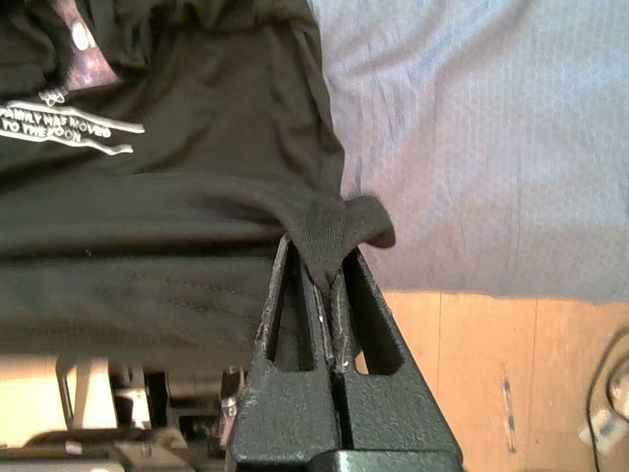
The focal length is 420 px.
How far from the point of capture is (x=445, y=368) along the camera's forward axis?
972mm

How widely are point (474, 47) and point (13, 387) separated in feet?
4.23

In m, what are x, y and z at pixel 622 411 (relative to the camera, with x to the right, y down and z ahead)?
(0.656, 0.376, 0.946)

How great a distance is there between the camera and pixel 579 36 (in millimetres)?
339

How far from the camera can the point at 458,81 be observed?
0.35m

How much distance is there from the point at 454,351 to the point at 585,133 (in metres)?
0.70

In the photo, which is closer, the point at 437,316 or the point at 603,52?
the point at 603,52

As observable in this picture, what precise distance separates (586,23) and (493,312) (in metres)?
0.70

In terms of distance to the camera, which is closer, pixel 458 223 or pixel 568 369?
pixel 458 223

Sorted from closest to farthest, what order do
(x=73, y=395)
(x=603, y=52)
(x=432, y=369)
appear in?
(x=603, y=52), (x=73, y=395), (x=432, y=369)

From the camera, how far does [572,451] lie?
1.00 metres

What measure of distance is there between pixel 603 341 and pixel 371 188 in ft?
2.74

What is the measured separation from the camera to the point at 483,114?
35.4 cm

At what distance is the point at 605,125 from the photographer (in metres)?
0.35

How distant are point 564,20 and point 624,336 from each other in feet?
2.73

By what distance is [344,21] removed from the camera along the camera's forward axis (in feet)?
1.17

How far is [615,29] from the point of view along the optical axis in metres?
0.34

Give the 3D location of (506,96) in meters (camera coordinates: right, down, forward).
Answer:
(0.153, -0.112, 0.351)

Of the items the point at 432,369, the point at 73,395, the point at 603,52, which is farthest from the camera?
the point at 432,369

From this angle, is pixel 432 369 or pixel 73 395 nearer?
pixel 73 395

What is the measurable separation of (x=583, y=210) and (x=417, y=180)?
0.441 feet

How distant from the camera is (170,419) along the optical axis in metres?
0.79

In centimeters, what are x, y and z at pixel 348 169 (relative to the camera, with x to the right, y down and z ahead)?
(2.9, -5.8, 37.2)
